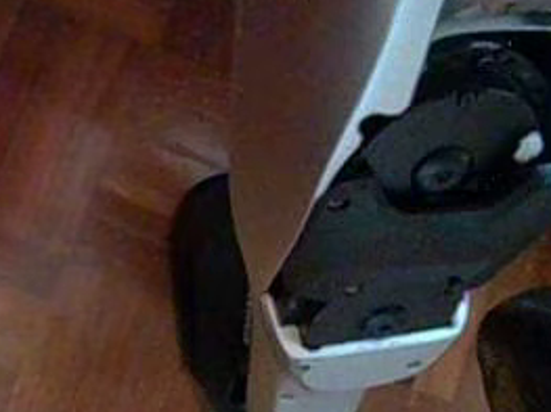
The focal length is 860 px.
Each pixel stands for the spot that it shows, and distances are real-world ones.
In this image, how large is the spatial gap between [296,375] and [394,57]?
156 mm

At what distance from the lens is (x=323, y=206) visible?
0.677ft

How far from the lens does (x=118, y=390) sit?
18.92 inches

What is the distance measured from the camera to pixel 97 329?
18.88 inches

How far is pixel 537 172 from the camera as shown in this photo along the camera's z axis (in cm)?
22.5

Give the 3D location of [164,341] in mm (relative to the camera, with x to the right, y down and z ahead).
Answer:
(-66, 81, 490)

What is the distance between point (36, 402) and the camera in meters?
0.47

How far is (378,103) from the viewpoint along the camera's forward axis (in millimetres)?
176

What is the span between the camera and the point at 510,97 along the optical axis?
20.4 centimetres

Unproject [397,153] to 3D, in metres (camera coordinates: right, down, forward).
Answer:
(0.027, -0.012, 0.201)

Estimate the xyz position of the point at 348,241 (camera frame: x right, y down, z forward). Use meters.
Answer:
(0.018, 0.009, 0.222)

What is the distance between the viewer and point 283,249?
0.740 feet

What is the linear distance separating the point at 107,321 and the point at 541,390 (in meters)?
0.41

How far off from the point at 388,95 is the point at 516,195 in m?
0.07

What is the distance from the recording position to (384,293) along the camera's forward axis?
0.821 feet
